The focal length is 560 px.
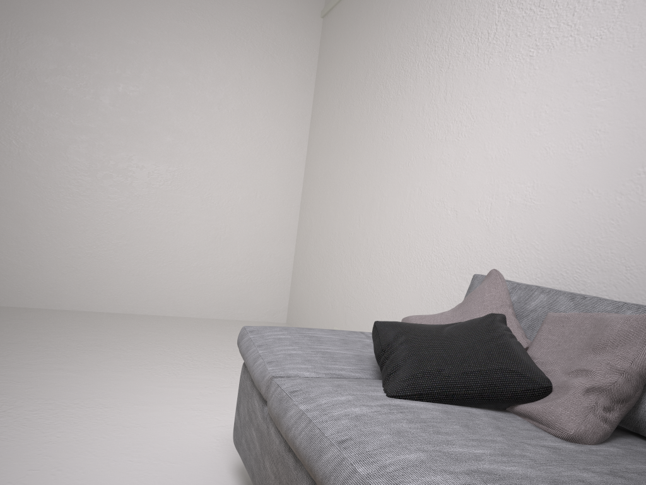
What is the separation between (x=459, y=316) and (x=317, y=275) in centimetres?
291

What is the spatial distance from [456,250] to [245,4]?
3453mm

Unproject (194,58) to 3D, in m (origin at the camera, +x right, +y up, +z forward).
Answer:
(-1.32, 1.62, 4.89)

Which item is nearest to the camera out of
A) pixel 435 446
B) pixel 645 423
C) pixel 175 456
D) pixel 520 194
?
pixel 435 446

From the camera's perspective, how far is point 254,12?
16.6 feet

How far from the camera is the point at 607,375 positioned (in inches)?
50.4

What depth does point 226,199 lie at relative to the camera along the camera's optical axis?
16.6 feet

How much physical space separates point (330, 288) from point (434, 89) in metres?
1.79

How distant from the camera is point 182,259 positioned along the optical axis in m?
4.93

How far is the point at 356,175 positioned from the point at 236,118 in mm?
1559

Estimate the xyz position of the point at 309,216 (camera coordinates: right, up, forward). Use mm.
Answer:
(-323, 235, 5023)

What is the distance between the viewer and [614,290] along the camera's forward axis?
1.90 m

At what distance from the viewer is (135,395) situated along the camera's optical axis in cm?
261

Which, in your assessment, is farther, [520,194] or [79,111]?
[79,111]

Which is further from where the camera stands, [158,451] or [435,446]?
[158,451]

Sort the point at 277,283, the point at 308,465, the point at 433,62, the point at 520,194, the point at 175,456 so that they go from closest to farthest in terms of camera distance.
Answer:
the point at 308,465
the point at 175,456
the point at 520,194
the point at 433,62
the point at 277,283

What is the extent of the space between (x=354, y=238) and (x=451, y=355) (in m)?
2.64

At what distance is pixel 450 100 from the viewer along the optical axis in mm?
3014

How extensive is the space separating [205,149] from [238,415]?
358cm

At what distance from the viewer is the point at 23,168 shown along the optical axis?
4.44m

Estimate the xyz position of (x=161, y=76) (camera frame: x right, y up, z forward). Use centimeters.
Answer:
(-158, 143, 480)

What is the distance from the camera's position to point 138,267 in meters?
4.80

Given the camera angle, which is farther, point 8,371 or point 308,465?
point 8,371
